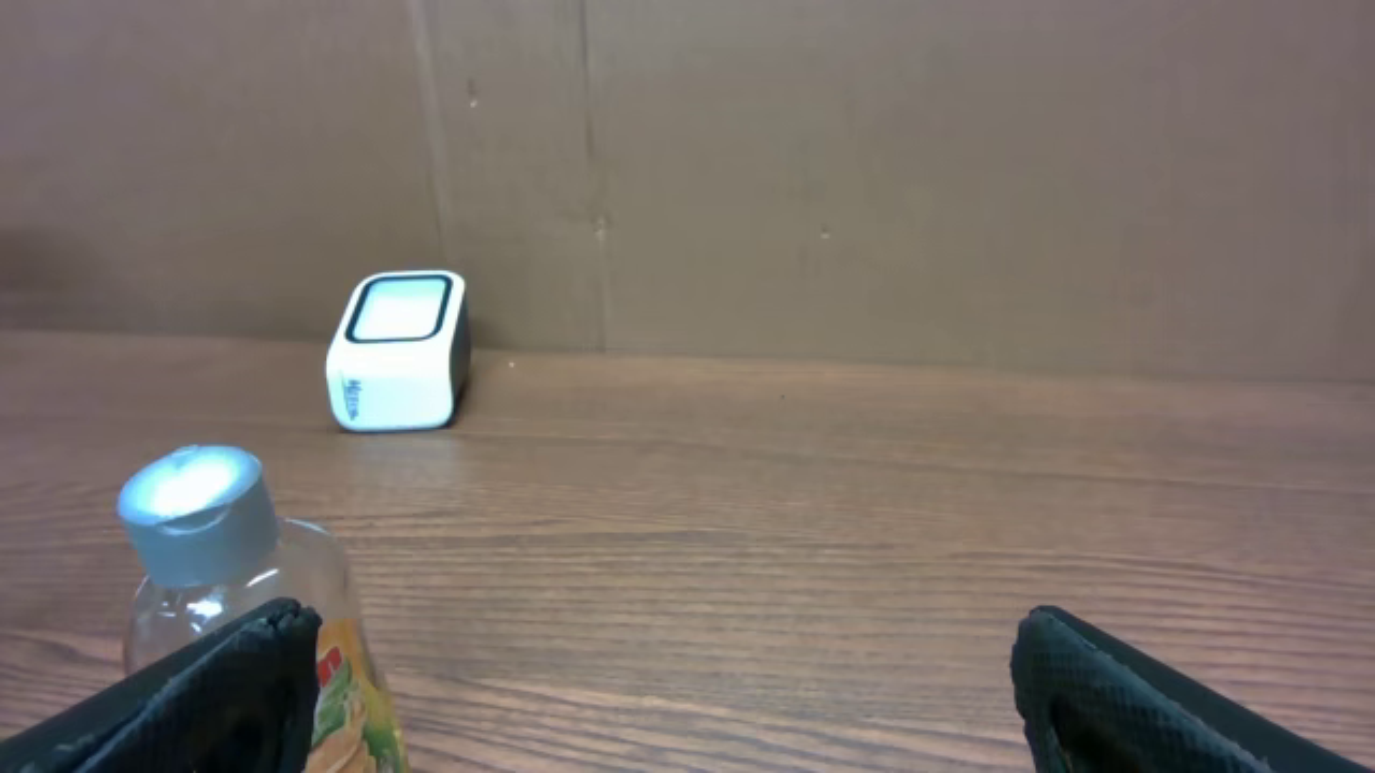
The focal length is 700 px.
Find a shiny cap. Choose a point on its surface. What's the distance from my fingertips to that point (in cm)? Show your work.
Where the fingertips would meet: pixel (680, 639), depth ≈ 9.5 cm
Shiny cap: pixel (198, 514), depth ≈ 17.3 cm
Ahead = object depth - fingertip depth = 17.3 - 9.5 = 7.8 cm
Right of the fingertips ≈ -12.1 cm
Down from the fingertips ≈ -0.2 cm
Total distance = √(ahead² + right² + down²) = √(7.8² + (-12.1)² + (-0.2)²) = 14.4 cm
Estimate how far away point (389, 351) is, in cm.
50.8
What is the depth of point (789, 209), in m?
0.58
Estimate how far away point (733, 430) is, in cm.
51.9
